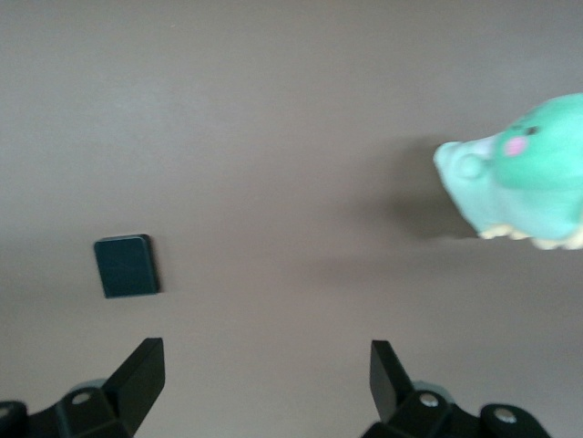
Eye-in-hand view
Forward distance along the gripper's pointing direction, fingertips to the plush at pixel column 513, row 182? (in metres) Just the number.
0.152

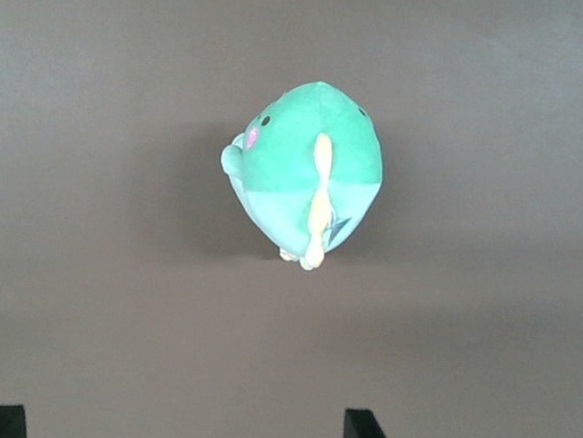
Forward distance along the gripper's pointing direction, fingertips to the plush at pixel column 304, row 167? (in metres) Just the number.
0.210

